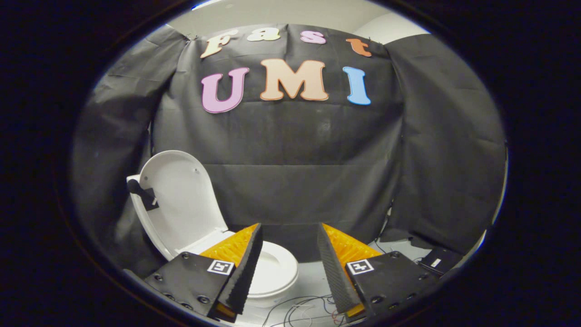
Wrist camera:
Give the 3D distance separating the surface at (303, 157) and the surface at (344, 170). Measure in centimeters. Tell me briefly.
Around 23.8 centimetres, point to point.

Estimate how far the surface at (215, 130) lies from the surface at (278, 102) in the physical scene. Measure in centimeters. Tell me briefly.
My estimate is 36.4 centimetres.

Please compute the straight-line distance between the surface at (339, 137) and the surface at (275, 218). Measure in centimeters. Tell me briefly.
About 59.6 centimetres, straight-line.

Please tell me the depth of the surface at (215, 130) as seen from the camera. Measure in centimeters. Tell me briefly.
It's about 68.1 centimetres away.

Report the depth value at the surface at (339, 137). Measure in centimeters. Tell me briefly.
Its depth is about 71.3 centimetres.

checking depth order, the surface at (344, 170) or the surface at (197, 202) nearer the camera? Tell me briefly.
Looks like the surface at (197, 202).

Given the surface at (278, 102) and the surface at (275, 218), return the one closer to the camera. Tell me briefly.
Going with the surface at (278, 102).

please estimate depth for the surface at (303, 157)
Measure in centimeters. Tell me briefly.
It's roughly 73.7 centimetres from the lens.

